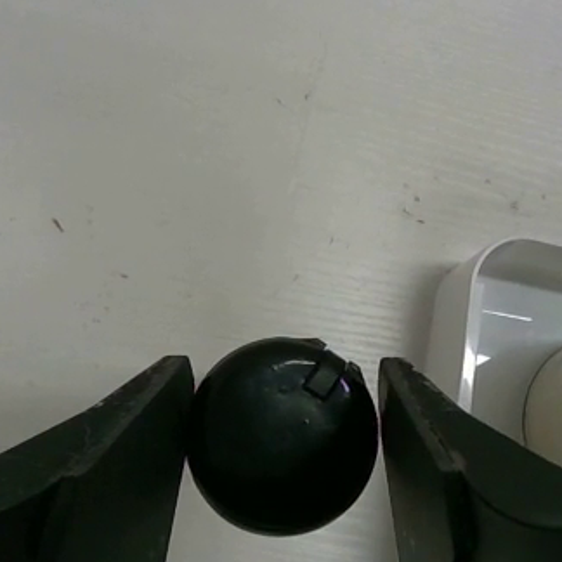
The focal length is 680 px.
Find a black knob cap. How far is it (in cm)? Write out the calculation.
Position in the image: (285, 431)
Opposite edges: (282, 339), (282, 535)
Size in the image = 535 - 339 = 196 px
Actual size ~ 4.0 cm
Depth = focal length * actual size / size in the image = 680 * 4.0 / 196 = 13.9 cm
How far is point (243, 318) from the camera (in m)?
0.247
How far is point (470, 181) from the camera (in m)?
0.266
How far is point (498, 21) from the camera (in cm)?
27.9
